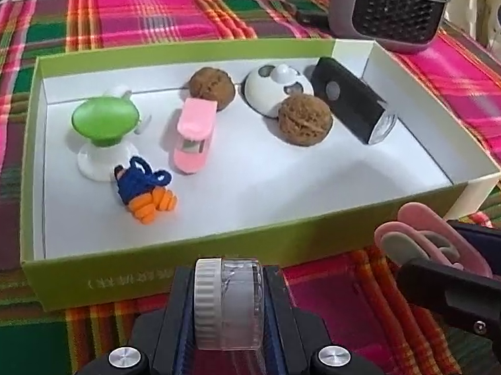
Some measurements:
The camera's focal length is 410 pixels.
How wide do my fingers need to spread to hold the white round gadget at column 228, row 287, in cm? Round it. 2 centimetres
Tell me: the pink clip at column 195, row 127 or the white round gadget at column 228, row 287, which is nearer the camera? the white round gadget
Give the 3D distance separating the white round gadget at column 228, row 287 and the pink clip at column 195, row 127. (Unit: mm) 111 millimetres
